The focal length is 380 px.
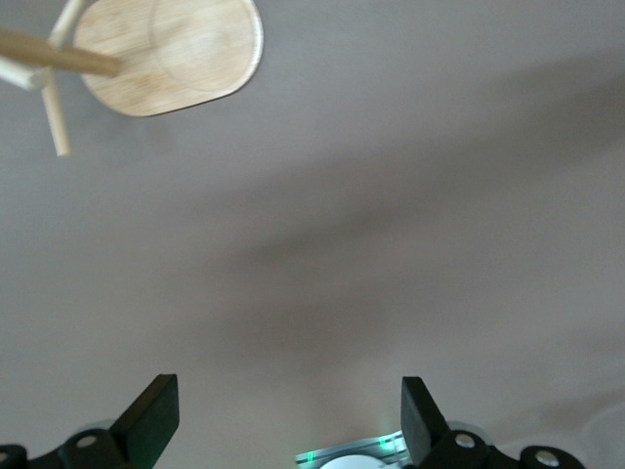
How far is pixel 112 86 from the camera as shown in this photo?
0.44 m

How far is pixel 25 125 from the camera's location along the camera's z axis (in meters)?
0.46

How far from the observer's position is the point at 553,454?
0.09 metres

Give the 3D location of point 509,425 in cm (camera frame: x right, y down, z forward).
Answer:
(34.5, 33.3, 66.9)

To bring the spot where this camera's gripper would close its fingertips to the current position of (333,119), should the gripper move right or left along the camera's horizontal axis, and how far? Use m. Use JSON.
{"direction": "right", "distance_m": 0.033}

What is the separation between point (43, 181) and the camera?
1.583 ft

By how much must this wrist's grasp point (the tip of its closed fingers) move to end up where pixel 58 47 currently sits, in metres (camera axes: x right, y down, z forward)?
(-0.210, -0.226, 0.157)

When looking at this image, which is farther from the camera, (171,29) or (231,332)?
(231,332)

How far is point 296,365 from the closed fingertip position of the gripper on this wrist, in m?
0.46

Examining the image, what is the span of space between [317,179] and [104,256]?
31.3 cm

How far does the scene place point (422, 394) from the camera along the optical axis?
0.13 m

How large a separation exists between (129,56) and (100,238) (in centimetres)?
23.9

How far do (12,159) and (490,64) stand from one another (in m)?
0.60

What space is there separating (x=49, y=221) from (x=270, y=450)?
0.51 m

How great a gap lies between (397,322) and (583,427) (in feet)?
1.40

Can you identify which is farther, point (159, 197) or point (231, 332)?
point (231, 332)

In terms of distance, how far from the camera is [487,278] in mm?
562

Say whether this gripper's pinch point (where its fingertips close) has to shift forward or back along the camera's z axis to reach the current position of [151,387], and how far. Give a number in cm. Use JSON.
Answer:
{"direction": "back", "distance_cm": 2.8}

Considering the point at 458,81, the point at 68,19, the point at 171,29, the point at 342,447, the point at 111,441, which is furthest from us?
the point at 342,447

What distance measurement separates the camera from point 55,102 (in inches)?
12.55

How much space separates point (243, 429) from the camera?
0.64m

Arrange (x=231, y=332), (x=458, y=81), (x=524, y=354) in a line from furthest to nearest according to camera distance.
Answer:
(x=524, y=354), (x=231, y=332), (x=458, y=81)

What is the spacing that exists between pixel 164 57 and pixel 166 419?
1.373 feet

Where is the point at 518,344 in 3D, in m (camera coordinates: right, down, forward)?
(0.327, 0.171, 0.607)

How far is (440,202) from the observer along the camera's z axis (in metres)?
0.52

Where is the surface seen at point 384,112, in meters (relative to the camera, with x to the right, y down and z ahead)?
(0.086, -0.157, 0.471)

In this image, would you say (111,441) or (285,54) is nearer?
(111,441)
